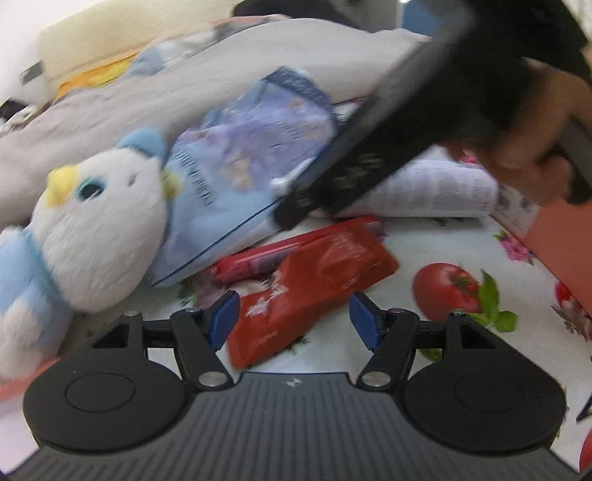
The distance between the lens and the spot at pixel (212,37) is 63.5 cm.
Of the two, the spot at pixel (425,26) and the spot at pixel (165,275), the one nearest the camera is the spot at pixel (165,275).
Measured point to point, the spot at pixel (269,349) and the spot at pixel (116,30) are 175.4 cm apart.
Looking through the camera, the spot at pixel (269,349) is about 17.0 cm away.
The spot at pixel (412,183) appears at a camera distance of 22.9 cm.
The vector from the spot at pixel (212,37) to the spot at pixel (425,26) has a length of 144.1 cm.
The spot at pixel (165,275) and the spot at pixel (201,207) are 6.2 cm apart.
The camera is separated from the spot at pixel (116,30) by 98.2 cm.
